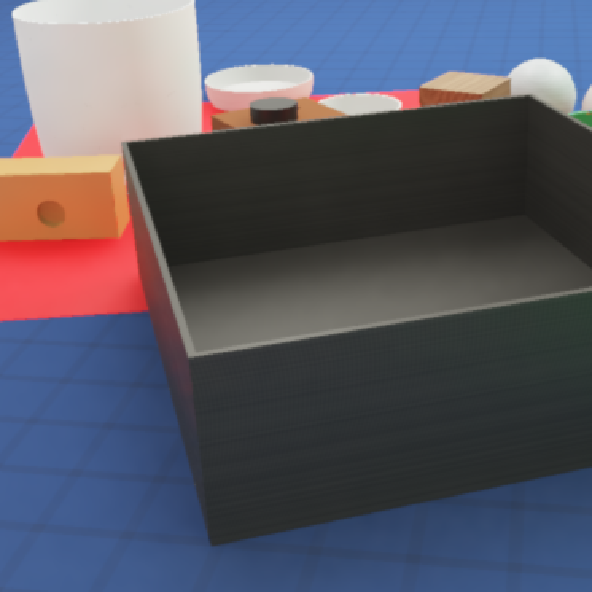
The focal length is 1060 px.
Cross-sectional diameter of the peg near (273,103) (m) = 0.033
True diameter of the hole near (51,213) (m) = 0.018
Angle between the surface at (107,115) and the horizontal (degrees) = 87
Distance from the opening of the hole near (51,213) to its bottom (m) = 0.007
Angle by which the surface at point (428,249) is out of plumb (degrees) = 90
